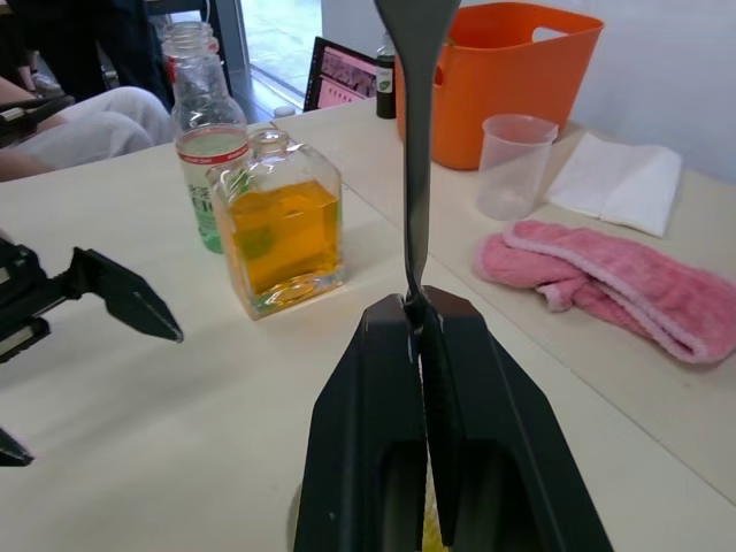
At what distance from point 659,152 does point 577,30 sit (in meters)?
0.186

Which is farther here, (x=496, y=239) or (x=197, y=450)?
(x=496, y=239)

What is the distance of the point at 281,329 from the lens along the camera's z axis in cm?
36.4

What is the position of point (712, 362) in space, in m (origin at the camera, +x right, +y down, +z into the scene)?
(0.264, 0.068, 0.343)

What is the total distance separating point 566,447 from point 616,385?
1.020 ft

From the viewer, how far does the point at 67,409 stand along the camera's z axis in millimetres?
301

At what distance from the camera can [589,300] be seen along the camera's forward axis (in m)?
0.375

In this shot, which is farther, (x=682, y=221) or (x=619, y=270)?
(x=682, y=221)

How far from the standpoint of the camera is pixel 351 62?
96.8 cm

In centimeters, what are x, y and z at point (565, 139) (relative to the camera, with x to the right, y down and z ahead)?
(27.4, -18.5, 62.2)

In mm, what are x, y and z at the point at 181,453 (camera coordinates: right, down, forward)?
(-116, 112, 281)

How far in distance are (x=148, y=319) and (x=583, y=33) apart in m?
0.548

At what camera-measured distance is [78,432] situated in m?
0.289

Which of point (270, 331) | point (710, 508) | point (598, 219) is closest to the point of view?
point (710, 508)

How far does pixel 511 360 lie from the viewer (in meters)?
0.072

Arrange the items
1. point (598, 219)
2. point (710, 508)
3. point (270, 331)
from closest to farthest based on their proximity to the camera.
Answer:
point (710, 508)
point (270, 331)
point (598, 219)

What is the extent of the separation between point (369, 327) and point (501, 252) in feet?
1.149

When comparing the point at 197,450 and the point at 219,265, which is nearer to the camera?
the point at 197,450

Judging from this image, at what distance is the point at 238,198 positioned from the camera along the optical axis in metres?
0.314

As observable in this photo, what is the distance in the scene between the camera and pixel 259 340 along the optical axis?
354 millimetres

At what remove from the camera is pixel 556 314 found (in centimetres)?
37.9

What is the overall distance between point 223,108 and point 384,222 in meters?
0.192
